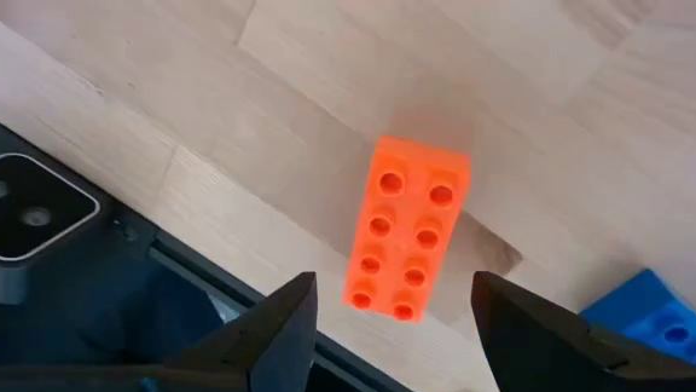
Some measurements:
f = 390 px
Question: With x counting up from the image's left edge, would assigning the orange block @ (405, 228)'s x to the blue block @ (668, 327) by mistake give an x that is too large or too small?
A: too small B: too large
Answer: A

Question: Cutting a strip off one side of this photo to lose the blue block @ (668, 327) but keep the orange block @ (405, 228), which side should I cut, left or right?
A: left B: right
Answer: B

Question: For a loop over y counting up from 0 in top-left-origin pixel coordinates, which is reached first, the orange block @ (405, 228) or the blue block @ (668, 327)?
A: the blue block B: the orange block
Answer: B

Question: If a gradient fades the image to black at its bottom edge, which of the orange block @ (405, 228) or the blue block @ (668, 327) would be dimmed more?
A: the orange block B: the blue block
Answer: B

